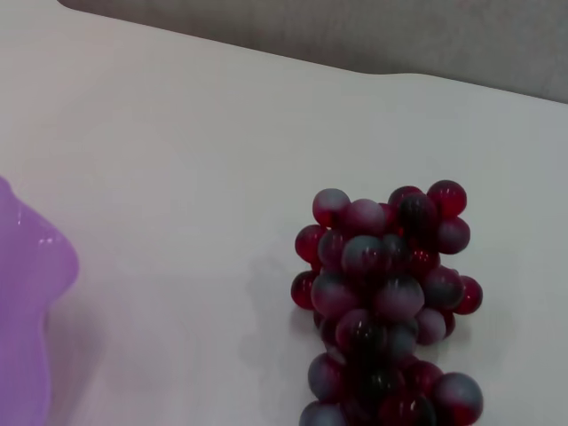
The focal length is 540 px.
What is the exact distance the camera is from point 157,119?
1.314ft

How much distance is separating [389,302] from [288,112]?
0.241m

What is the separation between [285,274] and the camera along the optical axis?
0.291 meters

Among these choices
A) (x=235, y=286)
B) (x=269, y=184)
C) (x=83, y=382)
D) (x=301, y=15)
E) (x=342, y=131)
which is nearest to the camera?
(x=83, y=382)

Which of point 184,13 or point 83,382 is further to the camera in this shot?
point 184,13

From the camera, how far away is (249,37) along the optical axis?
520mm

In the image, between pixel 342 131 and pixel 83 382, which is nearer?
pixel 83 382

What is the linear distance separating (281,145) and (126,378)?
0.667ft

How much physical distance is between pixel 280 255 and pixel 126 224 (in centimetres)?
9.2

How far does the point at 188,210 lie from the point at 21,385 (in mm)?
132

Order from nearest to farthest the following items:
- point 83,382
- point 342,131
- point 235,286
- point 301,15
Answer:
point 83,382 → point 235,286 → point 342,131 → point 301,15

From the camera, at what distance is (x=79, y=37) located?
1.628 feet

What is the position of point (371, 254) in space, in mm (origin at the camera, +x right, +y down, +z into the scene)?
(33, 16, 216)

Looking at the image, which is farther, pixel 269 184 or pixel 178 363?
pixel 269 184

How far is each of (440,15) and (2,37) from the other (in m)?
0.384

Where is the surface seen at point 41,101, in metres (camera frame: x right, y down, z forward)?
(-0.187, -0.085, 0.408)

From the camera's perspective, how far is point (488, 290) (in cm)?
29.4

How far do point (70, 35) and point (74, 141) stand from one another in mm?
179

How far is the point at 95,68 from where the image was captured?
0.453m

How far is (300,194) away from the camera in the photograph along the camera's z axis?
0.345m

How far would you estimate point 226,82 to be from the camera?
17.76 inches

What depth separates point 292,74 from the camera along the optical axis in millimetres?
469

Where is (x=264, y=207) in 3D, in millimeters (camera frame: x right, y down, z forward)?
(-16, -4, 332)
